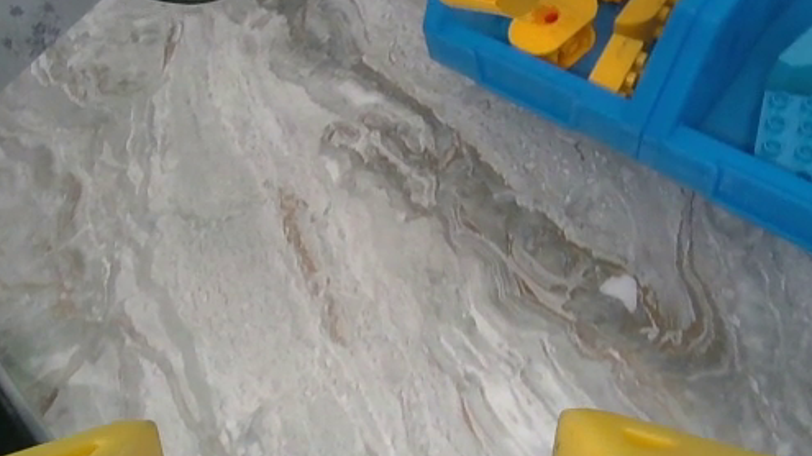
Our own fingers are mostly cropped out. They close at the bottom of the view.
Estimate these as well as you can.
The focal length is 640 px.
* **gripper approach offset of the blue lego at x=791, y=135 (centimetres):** 26.3
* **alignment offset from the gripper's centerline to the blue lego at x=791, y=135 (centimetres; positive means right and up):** [24.4, -4.4]
